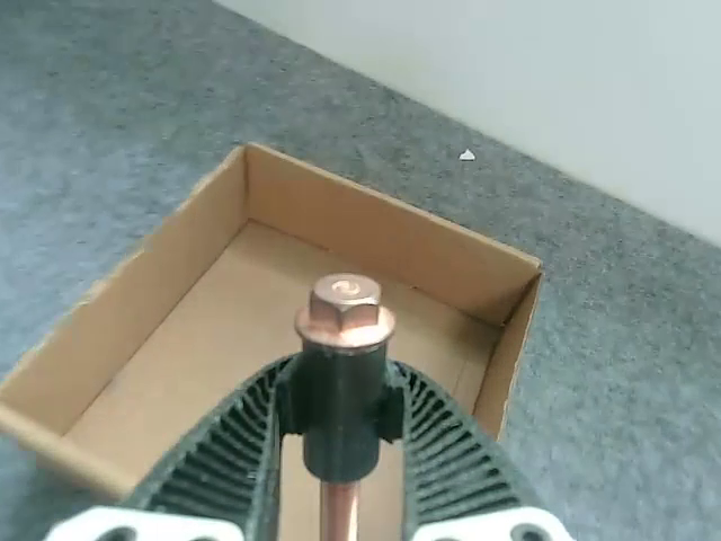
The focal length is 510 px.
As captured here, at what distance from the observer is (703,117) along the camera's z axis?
0.289 meters

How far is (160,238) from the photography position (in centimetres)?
21.0

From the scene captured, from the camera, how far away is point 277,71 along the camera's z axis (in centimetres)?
37.8

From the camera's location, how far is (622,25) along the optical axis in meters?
0.281

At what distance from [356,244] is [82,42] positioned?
0.271 m

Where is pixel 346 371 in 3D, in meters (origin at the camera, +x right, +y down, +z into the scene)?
(-0.006, 0.021, 0.104)

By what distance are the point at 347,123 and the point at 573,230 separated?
166mm

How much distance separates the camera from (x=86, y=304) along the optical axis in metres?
0.183

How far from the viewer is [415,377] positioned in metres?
0.115

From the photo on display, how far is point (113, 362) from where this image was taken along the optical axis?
0.212 m

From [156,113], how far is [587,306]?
29.1cm

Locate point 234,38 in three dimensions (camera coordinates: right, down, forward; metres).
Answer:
(-0.108, -0.180, 0.395)

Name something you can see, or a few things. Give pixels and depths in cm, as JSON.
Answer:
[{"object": "black held sleeve", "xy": [336, 434], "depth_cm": 11.1}, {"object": "copper hex-headed bolt", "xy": [345, 307], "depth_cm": 10.1}, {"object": "pale wall", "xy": [541, 79], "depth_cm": 32.3}]

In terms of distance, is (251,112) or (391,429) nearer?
(391,429)

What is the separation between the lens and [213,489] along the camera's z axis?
8.2 cm

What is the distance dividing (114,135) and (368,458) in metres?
0.281

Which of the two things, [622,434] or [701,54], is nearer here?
[622,434]

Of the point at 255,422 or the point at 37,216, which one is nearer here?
the point at 255,422
